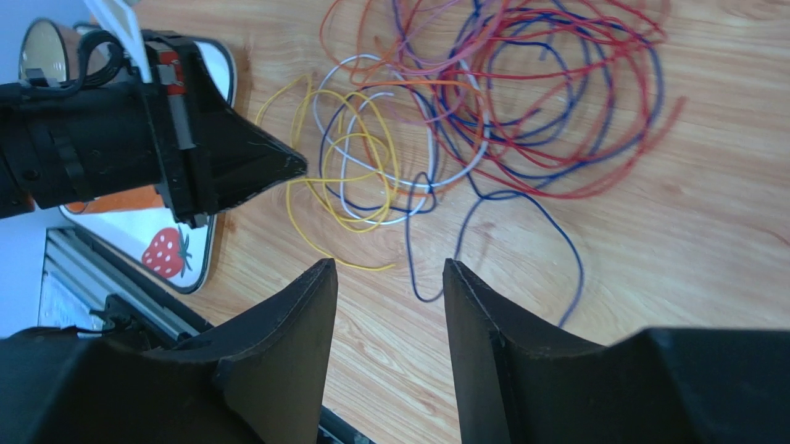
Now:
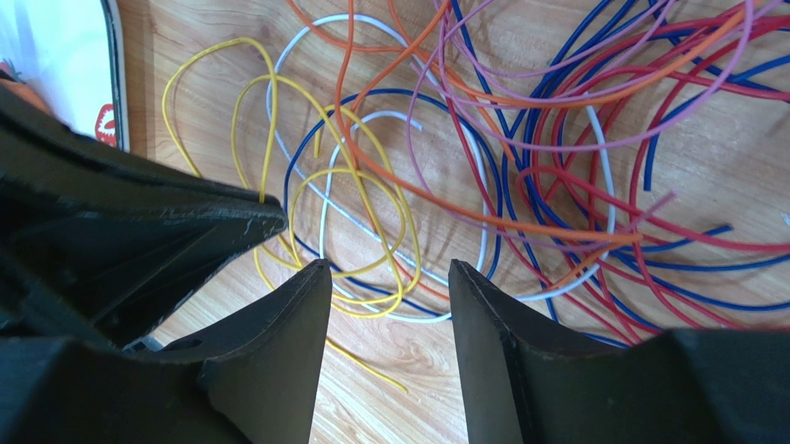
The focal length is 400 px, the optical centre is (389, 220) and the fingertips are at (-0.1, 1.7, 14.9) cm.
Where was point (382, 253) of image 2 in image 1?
[379, 184]
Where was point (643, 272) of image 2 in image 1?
[504, 137]
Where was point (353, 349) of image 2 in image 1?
[360, 263]
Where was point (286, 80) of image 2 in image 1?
[324, 90]
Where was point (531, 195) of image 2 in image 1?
[448, 114]
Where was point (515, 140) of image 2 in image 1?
[434, 80]
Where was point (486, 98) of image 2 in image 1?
[420, 71]
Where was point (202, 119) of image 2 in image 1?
[277, 131]
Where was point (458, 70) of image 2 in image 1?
[407, 64]
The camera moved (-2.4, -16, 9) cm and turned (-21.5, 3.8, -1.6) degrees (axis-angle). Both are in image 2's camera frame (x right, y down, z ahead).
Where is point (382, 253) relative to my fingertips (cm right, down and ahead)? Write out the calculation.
Match in image 1: (379, 184)
Lens distortion: small
Corrected for the turn = (379, 184) rotated by (21.5, -3.8, 1.6) degrees = (353, 18)
Parallax in y = 18 − 253 = -235 px
Pixels from centre = 18 − 220 = -202 px
Depth = (focal length × move down − pixels from centre × move ahead) / parallax = (400 × (-16) − (-202) × 9) / (-235) = (-6400 − (-1818)) / (-235) = -4582 / (-235) = 19.5 cm
Right of the camera = (x − centre x) × depth / focal length = (382 − 389) × 19.5 / 400 = -0.3 cm
Down from the camera = (y − centre y) × depth / focal length = (253 − 220) × 19.5 / 400 = 1.6 cm
Offset = (right, down, depth) − fingertips = (-0.3, 1.6, 19.5) − (-0.1, 1.7, 14.9) = (-0.2, -0.1, 4.6) cm
Between the fingers? no
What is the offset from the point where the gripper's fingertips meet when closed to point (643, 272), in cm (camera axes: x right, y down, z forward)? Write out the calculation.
Match in image 1: (504, 137)
Lens distortion: small
Corrected for the turn = (504, 137) rotated by (21.5, -3.8, 1.6) degrees = (497, -35)
Parallax in y = -35 − 272 = -307 px
Pixels from centre = -35 − 220 = -255 px
Depth = (focal length × move down − pixels from centre × move ahead) / parallax = (400 × (-16) − (-255) × 9) / (-307) = (-6400 − (-2295)) / (-307) = -4105 / (-307) = 13.4 cm
Right of the camera = (x − centre x) × depth / focal length = (643 − 389) × 13.4 / 400 = 8.5 cm
Down from the camera = (y − centre y) × depth / focal length = (272 − 220) × 13.4 / 400 = 1.7 cm
Offset = (right, down, depth) − fingertips = (8.5, 1.7, 13.4) − (-0.1, 1.7, 14.9) = (8.6, 0.0, -1.5) cm
Between the fingers? no
